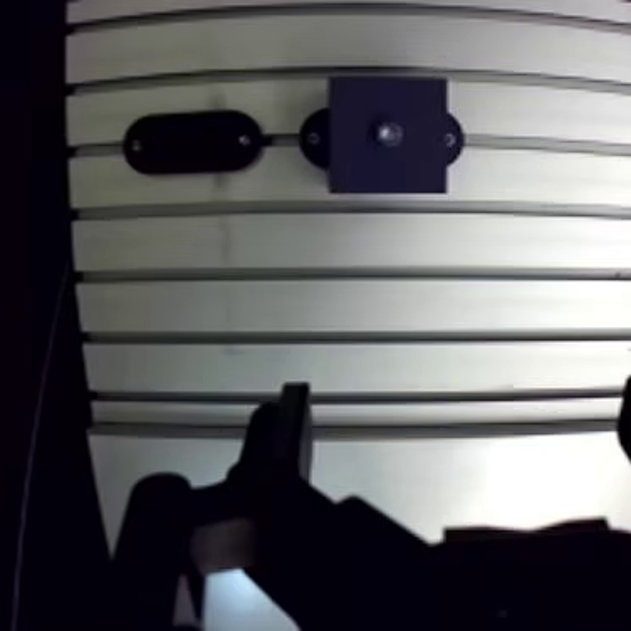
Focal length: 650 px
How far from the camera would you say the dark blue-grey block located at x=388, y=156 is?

~39.5 cm

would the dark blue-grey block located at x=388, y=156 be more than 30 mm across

Yes

